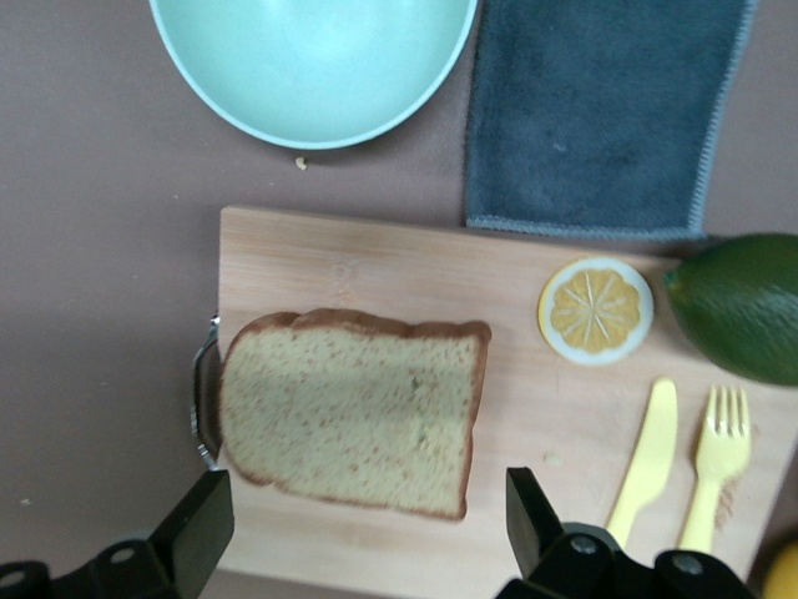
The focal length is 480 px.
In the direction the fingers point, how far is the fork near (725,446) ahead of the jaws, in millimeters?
around 95 millimeters
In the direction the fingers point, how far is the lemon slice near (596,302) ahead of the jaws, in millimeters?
around 94 millimeters
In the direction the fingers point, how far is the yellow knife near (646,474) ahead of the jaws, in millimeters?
around 107 millimeters
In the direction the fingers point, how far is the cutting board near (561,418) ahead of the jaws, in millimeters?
around 108 millimeters
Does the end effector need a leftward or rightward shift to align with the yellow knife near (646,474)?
right
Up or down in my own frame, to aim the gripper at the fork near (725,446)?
down
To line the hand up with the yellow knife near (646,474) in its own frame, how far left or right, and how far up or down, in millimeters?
right by 154 millimeters; down by 54 millimeters
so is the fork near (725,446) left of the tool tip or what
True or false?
false
